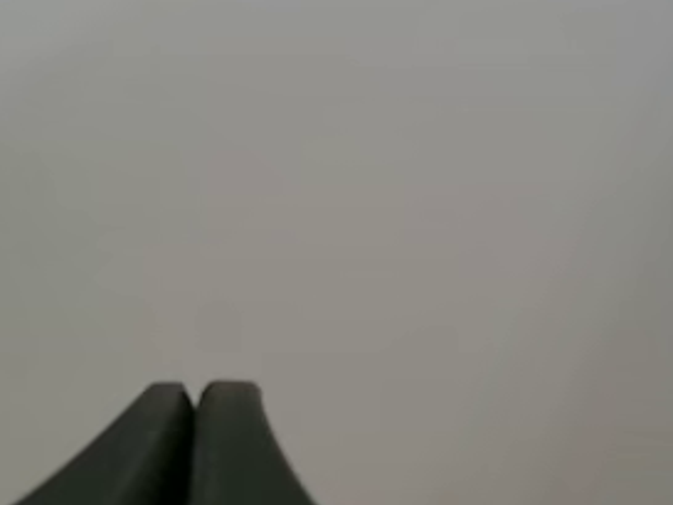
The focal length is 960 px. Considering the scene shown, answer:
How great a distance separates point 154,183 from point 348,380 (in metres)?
0.132

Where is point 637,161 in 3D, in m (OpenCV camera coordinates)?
(0.133, -0.041, 0.426)

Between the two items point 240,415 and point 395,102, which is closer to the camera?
point 240,415

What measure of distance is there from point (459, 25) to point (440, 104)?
0.109 ft

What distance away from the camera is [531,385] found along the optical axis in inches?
18.41

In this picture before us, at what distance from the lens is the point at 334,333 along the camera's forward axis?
1.399 ft

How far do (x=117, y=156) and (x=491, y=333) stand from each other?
0.627 ft

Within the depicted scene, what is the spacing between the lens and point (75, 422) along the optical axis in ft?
1.358

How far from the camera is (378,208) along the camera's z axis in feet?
1.327

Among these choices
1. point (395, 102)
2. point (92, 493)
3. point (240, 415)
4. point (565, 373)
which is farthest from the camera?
point (565, 373)

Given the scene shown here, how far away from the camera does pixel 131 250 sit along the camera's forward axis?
385 millimetres

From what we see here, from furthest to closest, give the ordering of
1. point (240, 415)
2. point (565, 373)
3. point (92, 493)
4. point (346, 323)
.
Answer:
point (565, 373) > point (346, 323) > point (240, 415) > point (92, 493)

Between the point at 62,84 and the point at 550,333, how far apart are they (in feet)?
0.821

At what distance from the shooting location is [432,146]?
0.398 meters

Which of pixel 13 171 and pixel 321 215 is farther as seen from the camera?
pixel 321 215

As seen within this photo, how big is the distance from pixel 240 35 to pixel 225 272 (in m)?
0.101

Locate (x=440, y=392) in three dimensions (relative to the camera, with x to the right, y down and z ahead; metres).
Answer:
(0.048, 0.065, 0.456)

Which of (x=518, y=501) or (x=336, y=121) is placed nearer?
(x=336, y=121)

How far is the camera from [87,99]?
1.159 ft

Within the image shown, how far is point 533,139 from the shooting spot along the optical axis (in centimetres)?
40.8

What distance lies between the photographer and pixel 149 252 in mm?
387

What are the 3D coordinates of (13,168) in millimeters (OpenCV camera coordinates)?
(-123, -32, 358)

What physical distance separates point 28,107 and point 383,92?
0.452 ft
